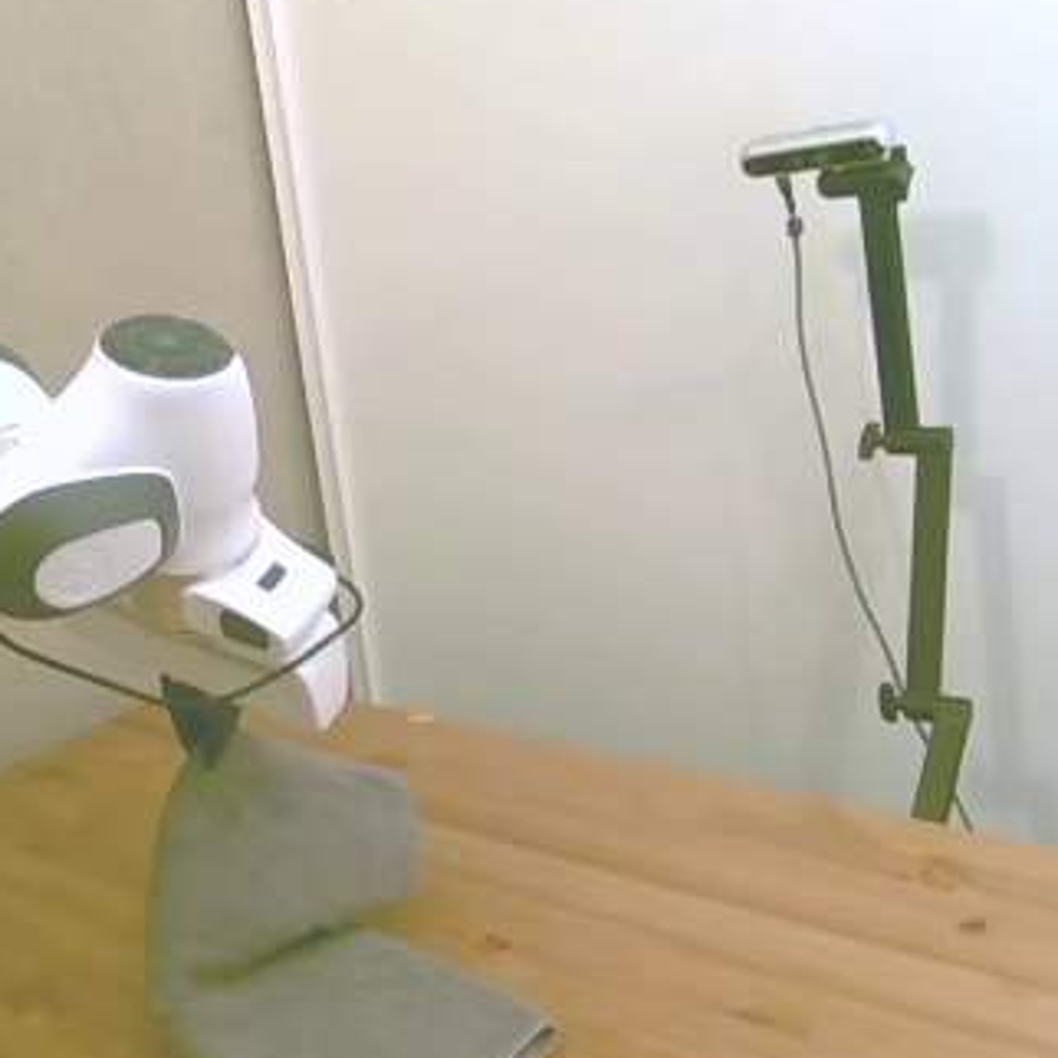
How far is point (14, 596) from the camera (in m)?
0.64
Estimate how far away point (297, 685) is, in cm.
76.2
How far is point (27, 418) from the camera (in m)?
0.66
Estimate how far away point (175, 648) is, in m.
0.80
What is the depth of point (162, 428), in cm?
65.1
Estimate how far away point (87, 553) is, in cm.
64.1
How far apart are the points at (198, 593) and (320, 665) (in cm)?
8.6
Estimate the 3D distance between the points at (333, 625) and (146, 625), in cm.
12.4
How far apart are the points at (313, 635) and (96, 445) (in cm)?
18.7
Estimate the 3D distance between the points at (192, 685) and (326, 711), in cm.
10.6
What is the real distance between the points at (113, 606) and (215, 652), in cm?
7.7
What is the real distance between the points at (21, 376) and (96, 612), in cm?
17.9
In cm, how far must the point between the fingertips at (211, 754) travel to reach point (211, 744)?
3.2
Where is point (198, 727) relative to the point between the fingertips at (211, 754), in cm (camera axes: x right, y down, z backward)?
-0.4, -2.3, 3.1
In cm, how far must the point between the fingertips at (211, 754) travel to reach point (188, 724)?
4.2
